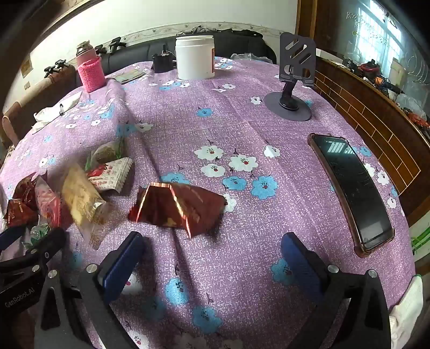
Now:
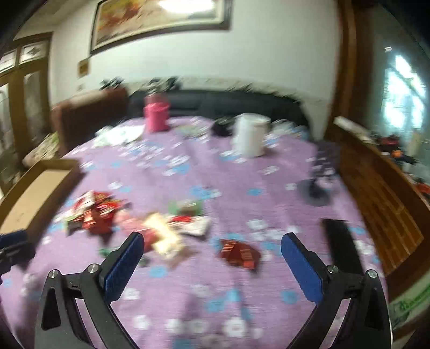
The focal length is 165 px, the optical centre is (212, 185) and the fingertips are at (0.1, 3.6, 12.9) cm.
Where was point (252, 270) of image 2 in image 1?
[207, 233]
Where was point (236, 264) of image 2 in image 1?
[172, 228]
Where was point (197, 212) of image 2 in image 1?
[117, 156]
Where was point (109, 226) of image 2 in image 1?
[36, 211]
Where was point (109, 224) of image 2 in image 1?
[35, 209]
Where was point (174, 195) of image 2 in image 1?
[96, 145]
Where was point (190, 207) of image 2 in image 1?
[105, 152]
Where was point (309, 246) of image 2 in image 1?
[300, 176]
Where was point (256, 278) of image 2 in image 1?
[216, 247]
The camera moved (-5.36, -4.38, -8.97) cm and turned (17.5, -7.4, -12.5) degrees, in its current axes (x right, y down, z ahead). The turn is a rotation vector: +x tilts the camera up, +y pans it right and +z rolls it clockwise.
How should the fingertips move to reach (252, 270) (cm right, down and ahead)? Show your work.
Match in image 1: (207, 233)
Lens distortion: too large to triangulate
Depth ≈ 19.1 cm
Right of the camera ≈ 5.2 cm
Down from the camera ≈ 11.1 cm
Offset = (right, down, depth) − fingertips = (5.2, 11.1, 19.1) − (0.1, 3.6, 12.9) = (5.1, 7.5, 6.2) cm
Between the fingers? no
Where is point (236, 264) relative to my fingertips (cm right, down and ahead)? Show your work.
Match in image 1: (172, 228)
Lens distortion: small
Without the rotation = (172, 228) rotated by (-17.5, 7.4, 12.5) degrees = (175, 277)
Parallax in x = 175 − 236 = -61 px
Pixels from centre = 175 − 212 = -37 px
Depth = (focal length × move right − pixels from centre × move ahead) ÷ parallax = (165 × (-5.36) − (-37) × (-8.97)) ÷ (-61) = (-884.4 − 331.89) ÷ (-61) = -1216.29 ÷ (-61) = 19.9 cm
Right of the camera ≈ 3.2 cm
Down from the camera ≈ 10.3 cm
Offset = (right, down, depth) − fingertips = (3.2, 10.3, 19.9) − (0.1, 3.6, 12.9) = (3.1, 6.7, 7.0) cm
Between the fingers? no
